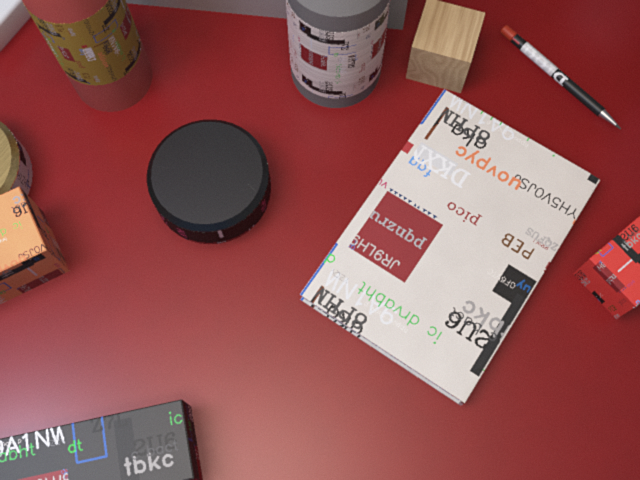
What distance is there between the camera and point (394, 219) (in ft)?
1.797

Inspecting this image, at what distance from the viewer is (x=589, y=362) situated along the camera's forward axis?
0.530m

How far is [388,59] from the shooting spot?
60.6cm

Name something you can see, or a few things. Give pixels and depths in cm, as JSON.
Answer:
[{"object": "pen", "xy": [557, 74], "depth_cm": 59.3}, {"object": "can", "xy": [209, 181], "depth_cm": 53.6}]

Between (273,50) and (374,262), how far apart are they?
0.193 metres

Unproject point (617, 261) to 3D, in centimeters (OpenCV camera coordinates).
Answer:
(19.6, 1.4, 51.4)

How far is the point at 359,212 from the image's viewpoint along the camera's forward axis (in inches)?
21.63

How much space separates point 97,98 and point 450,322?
0.302 metres

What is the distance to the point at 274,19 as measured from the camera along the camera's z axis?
0.618 metres

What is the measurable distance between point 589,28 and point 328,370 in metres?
0.340

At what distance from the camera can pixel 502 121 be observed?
1.931 ft

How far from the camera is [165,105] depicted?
0.594 meters

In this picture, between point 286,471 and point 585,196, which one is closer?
point 286,471

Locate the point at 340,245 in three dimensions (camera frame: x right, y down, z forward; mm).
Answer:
(14, 4, 542)

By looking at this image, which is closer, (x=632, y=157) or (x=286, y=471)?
(x=286, y=471)

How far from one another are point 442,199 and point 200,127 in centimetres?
17.8

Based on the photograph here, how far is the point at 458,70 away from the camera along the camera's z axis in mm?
569

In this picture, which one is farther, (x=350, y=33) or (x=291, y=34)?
(x=291, y=34)
